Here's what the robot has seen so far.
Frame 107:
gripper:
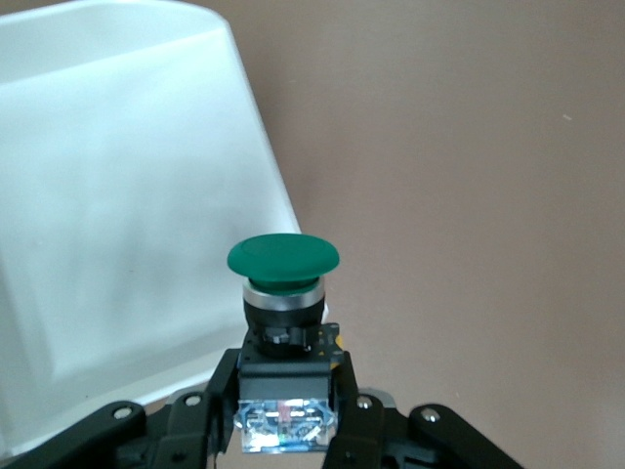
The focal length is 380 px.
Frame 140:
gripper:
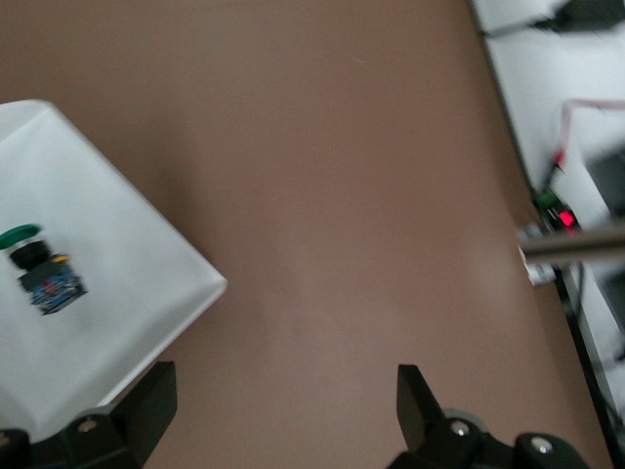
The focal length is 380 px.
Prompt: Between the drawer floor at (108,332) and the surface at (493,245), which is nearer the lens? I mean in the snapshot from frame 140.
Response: The drawer floor at (108,332)

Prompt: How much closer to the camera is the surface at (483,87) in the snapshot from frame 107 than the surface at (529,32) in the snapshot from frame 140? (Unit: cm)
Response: 13.8 cm

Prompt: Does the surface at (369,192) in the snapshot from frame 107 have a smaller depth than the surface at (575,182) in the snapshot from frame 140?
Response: Yes

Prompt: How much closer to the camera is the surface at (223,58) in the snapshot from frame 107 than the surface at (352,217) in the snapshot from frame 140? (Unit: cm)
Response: 16.8 cm

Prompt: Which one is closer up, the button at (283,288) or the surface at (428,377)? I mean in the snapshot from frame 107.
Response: The button at (283,288)

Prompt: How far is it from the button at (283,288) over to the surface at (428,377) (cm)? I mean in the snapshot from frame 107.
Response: ~30.3 cm

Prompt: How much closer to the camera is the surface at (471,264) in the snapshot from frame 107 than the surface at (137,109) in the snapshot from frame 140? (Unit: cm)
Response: 6.8 cm

